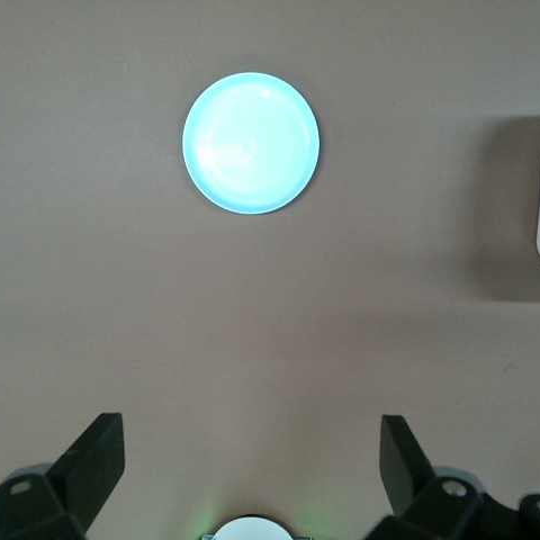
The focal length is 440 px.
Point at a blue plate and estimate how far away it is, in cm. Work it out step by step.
Pixel: (252, 143)
Endpoints: (201, 93), (300, 193)
Apparent size = sqrt((300 - 201)^2 + (193 - 93)^2) = 141 px
Real size: about 18.8 cm
Depth = focal length * real size / apparent size = 440 * 18.8 / 141 = 58.7 cm
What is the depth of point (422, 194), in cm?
61.0
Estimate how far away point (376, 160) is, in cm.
60.4
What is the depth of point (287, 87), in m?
0.574
